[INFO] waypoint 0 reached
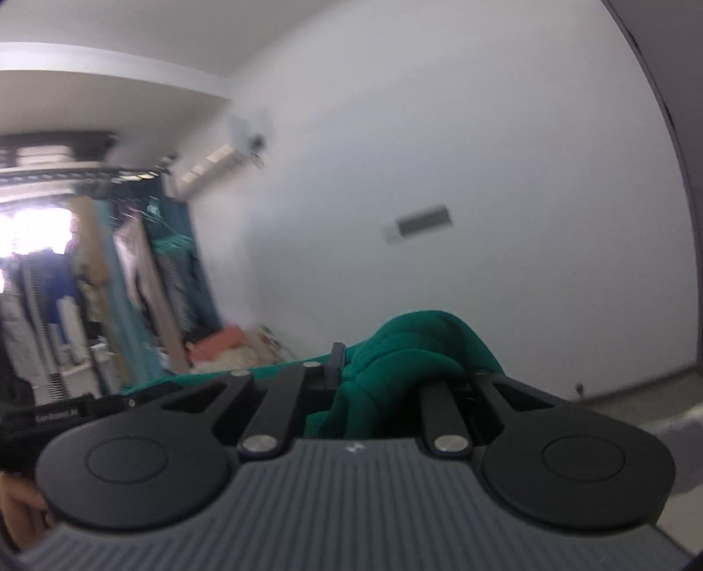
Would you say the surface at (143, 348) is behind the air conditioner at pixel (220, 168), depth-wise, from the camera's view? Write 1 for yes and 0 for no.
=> 0
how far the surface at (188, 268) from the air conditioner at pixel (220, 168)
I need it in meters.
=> 0.67 meters
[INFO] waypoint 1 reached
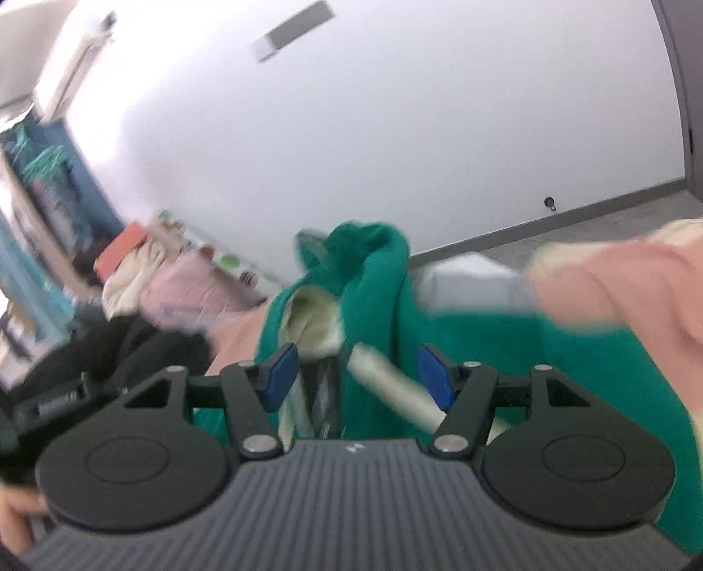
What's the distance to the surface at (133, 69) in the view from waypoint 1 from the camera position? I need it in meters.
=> 1.06 meters
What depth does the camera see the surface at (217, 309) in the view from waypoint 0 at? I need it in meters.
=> 2.28 meters
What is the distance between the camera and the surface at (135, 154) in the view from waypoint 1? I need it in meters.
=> 1.36 meters
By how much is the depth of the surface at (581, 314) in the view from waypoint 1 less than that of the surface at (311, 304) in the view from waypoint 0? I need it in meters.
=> 1.71 meters
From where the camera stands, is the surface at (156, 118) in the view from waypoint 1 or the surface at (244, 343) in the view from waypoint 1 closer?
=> The surface at (244, 343) in the view from waypoint 1
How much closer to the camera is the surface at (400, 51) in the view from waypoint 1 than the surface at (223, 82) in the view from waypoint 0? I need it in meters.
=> 0.83 meters
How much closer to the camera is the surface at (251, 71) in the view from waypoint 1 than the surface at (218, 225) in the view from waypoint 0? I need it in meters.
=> 1.07 meters
